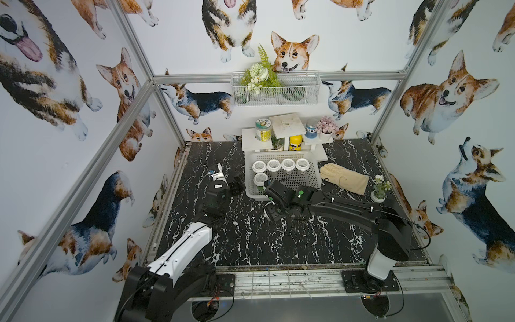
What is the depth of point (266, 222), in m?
0.915
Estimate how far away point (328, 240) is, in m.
0.862
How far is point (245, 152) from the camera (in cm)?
116.7
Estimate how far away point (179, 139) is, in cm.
121.8
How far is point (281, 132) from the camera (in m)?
0.970
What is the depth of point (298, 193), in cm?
60.5
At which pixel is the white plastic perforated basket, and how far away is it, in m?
(313, 177), 0.987 m
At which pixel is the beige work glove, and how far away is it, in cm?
(339, 174), 107.7 cm
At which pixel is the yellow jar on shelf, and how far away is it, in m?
(295, 142), 1.099 m
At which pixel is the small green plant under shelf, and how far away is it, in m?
(276, 143), 1.124 m
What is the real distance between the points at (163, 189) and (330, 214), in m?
0.891
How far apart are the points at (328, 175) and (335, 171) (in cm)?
5.1
